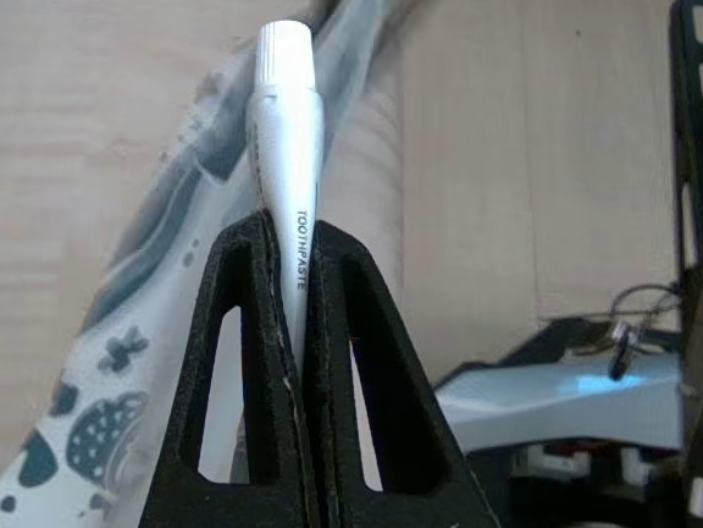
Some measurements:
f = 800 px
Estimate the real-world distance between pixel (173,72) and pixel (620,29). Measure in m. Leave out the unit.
1.193
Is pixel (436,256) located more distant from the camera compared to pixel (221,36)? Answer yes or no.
yes
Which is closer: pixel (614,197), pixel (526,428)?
pixel (526,428)
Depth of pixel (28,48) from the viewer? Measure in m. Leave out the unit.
0.326
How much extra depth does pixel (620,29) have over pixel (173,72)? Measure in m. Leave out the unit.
1.042
